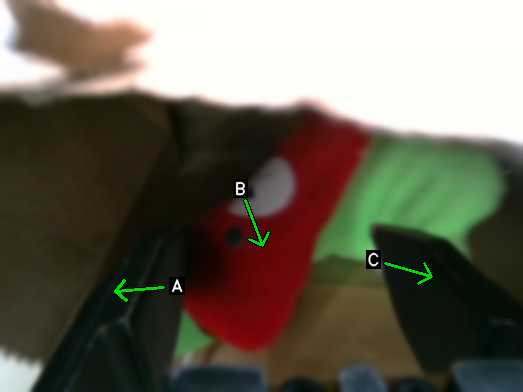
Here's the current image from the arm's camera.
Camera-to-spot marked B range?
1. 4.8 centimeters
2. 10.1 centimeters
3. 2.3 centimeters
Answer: 2. 10.1 centimeters
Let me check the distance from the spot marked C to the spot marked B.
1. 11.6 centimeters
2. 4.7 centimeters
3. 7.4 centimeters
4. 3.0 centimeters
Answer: 2. 4.7 centimeters
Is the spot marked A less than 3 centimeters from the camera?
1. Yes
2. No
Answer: 2. No
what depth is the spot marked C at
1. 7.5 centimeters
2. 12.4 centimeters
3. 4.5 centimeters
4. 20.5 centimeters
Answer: 1. 7.5 centimeters
